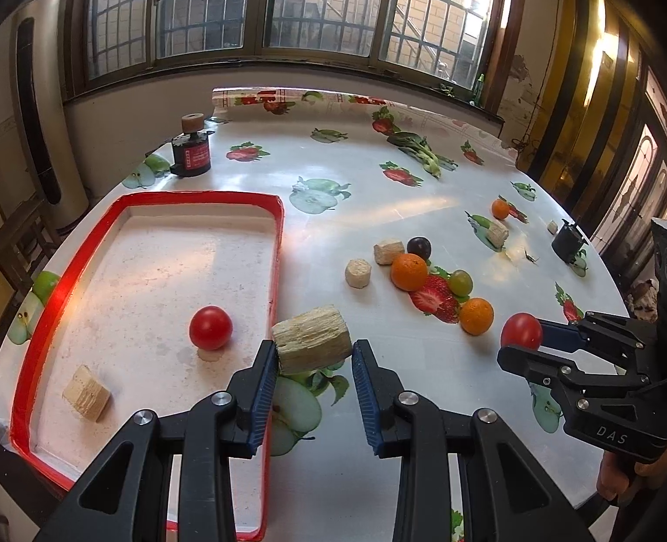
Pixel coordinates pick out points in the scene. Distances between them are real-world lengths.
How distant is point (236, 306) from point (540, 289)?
1.285 ft

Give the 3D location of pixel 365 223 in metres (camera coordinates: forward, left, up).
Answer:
(0.319, -0.039, 0.057)

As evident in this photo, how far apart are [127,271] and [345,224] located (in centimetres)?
24.4

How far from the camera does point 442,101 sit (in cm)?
112.1

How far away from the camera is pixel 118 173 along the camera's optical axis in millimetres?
1324

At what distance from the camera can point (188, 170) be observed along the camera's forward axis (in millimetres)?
334

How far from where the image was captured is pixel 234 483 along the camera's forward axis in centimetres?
11.8

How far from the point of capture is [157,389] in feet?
0.48

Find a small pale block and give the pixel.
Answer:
(86, 394)

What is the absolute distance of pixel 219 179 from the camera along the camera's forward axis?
34.5 cm

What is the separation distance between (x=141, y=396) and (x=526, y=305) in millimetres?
407

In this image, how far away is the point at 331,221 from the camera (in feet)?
1.02

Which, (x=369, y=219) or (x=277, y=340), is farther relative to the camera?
(x=369, y=219)

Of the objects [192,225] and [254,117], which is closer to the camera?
[192,225]

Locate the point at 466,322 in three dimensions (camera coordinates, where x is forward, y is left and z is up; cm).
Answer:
(22.4, -12.3, -4.6)

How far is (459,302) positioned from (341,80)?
127.7cm

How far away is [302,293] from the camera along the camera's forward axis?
0.23 meters

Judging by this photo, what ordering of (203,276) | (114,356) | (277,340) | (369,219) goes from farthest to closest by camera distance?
(369,219) → (203,276) → (114,356) → (277,340)

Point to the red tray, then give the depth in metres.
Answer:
[277, 254], 0.217 metres
